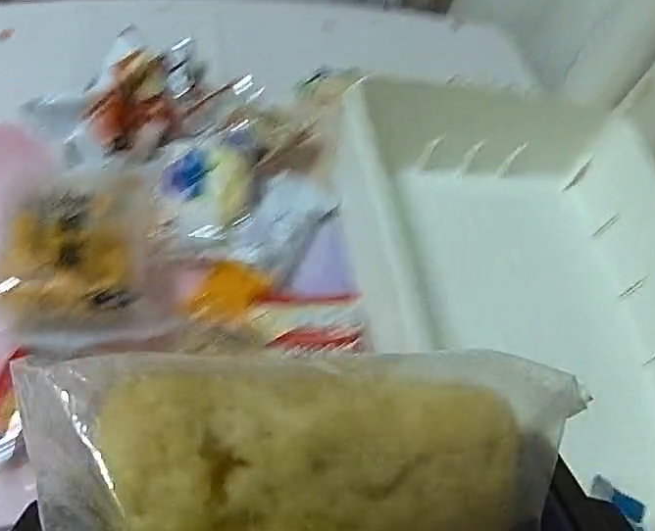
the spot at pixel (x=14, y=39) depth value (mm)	440
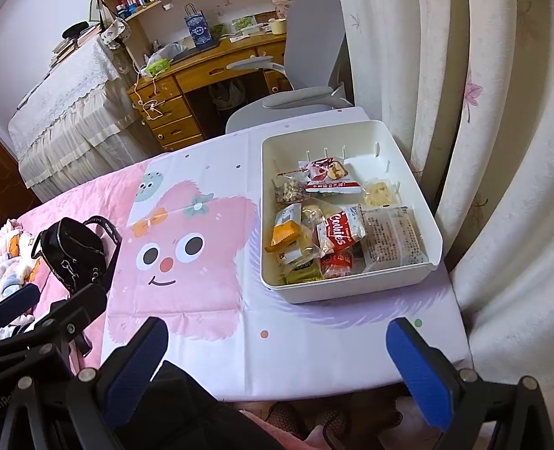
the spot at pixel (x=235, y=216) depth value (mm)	518
